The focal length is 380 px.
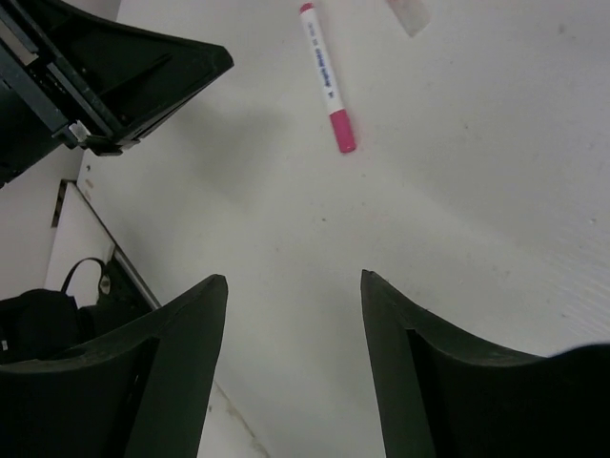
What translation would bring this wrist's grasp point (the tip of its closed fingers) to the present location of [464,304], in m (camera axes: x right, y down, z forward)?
(0.103, 0.026, 0.084)

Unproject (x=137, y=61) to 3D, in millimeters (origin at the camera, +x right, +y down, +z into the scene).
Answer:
(-94, -95, 208)

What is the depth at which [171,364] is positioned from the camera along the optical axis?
8.9 cm

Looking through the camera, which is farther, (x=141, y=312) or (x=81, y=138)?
(x=141, y=312)

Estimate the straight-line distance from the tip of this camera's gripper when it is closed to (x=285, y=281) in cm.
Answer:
18.1

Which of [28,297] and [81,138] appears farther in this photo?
[28,297]

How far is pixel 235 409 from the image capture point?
0.369 meters

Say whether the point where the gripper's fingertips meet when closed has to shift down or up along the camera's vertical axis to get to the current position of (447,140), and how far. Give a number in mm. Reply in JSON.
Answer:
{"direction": "up", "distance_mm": 77}

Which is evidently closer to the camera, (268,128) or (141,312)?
(268,128)

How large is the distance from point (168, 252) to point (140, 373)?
393 millimetres

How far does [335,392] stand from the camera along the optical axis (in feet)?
0.970

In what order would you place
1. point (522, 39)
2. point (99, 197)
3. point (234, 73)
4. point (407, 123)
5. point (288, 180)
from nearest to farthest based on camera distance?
point (522, 39) → point (407, 123) → point (288, 180) → point (234, 73) → point (99, 197)

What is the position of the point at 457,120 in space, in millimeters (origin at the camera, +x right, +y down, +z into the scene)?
(94, -70, 235)

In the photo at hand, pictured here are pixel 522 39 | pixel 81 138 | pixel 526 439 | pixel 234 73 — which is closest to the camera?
pixel 526 439

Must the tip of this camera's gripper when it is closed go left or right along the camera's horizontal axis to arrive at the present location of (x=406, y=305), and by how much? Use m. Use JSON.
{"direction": "right", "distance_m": 0.033}

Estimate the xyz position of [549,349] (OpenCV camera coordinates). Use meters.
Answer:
(0.134, 0.065, 0.205)

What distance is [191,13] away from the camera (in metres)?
0.411

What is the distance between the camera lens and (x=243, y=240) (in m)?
0.361

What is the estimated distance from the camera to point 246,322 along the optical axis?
359 millimetres

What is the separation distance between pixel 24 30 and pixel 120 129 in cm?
5.9

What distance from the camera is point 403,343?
0.086 m

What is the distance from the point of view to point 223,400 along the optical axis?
1.243 feet

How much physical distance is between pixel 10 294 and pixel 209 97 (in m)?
0.582

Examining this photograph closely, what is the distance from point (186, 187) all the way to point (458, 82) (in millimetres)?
298

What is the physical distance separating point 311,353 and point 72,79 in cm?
24.7

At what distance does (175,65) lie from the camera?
0.216m

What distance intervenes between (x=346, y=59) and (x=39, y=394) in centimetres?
29.0
